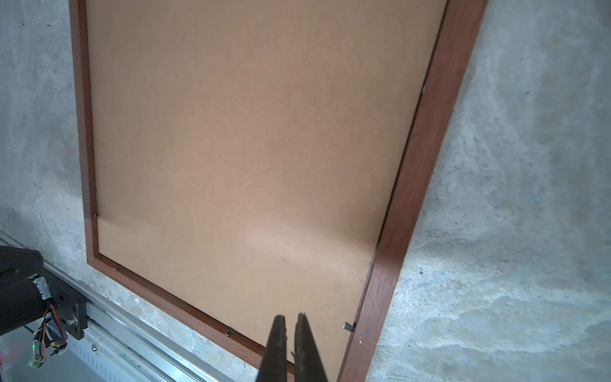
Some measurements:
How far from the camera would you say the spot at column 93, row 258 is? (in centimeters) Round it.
Around 27 centimeters.
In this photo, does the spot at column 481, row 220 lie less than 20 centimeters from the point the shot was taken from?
Yes
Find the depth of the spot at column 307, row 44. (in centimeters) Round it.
Around 14 centimeters.
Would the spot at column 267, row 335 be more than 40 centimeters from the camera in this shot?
No
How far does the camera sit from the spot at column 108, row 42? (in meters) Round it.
0.21 meters from the camera.
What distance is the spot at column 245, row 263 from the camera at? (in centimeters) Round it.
19 centimeters from the camera.
